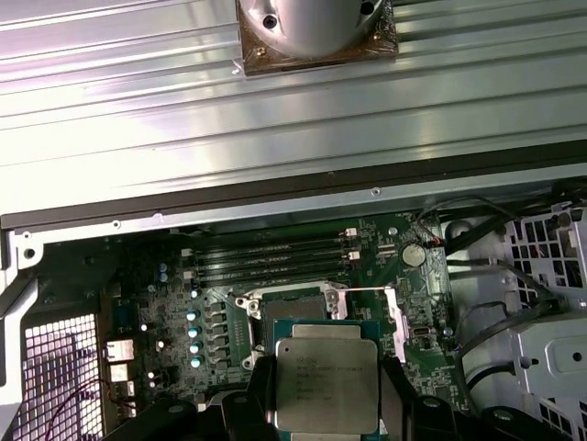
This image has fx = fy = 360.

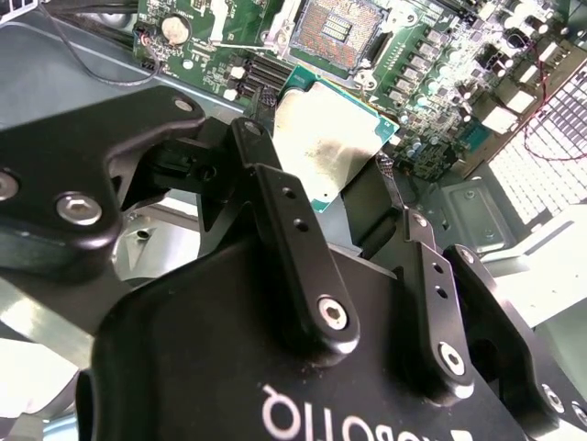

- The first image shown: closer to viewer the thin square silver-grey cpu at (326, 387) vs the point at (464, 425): The point at (464, 425)
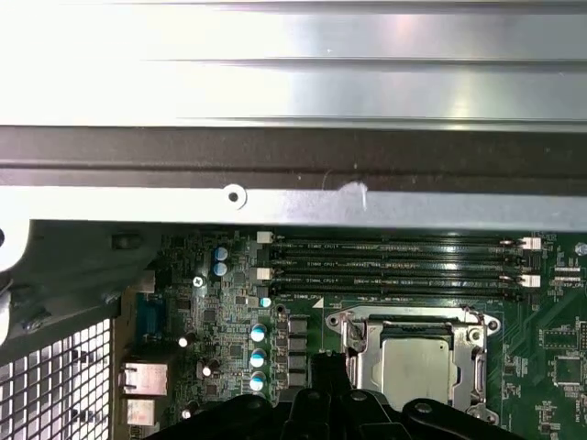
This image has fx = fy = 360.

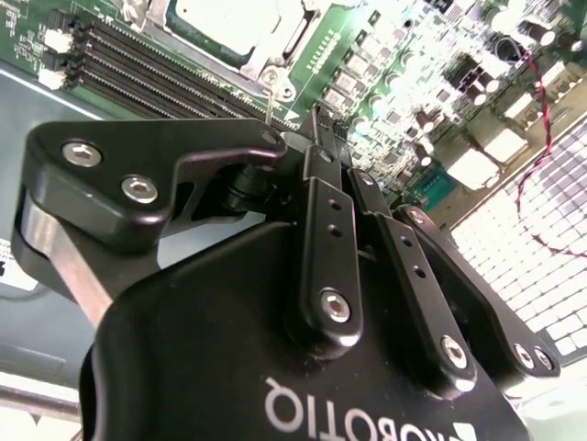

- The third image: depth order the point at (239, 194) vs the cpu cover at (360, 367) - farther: The cpu cover at (360, 367)
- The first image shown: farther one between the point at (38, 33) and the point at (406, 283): The point at (38, 33)
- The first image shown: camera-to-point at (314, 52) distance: 35.3 centimetres
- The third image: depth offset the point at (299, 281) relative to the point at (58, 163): 14.6 centimetres
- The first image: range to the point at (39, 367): 24.0 centimetres
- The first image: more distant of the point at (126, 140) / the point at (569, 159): The point at (126, 140)
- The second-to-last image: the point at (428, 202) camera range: 6.9 centimetres
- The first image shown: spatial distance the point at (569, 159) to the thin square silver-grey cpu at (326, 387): 16.6 centimetres
